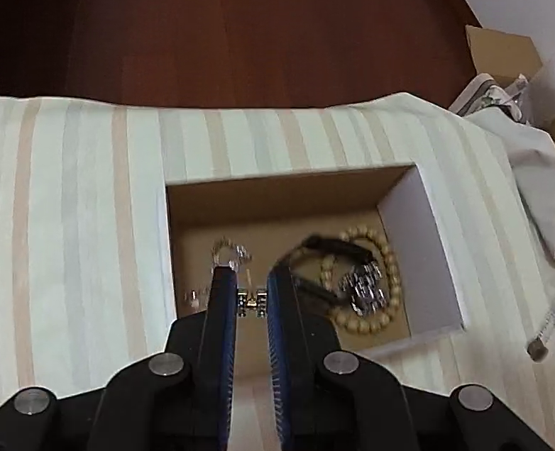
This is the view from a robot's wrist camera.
I'm trying to tell which is farther from the camera, point <38, 410> or the striped tablecloth @ <33, 215>.
Answer:
striped tablecloth @ <33, 215>
What distance separates the open white-walled box @ <423, 244> from the striped tablecloth @ <33, 215> (centimeters)? Digits only.
Answer:
29.2
From the viewpoint of this shot, is the open white-walled box @ <423, 244> under 60 cm away?
Answer:
Yes
Given point <433, 354> and point <444, 204>, return the one farther from the camera.
Answer:
point <444, 204>
Judging from the image, how far is point <481, 157> from point <97, 215> (centimeters)? Digits only.
Answer:
36.5
Find the depth of point <3, 394>. (Unit: centimeters) Digits only.
Answer:
24.6
Does point <161, 375> or point <481, 157> sit farther from the camera?
Answer:
point <481, 157>
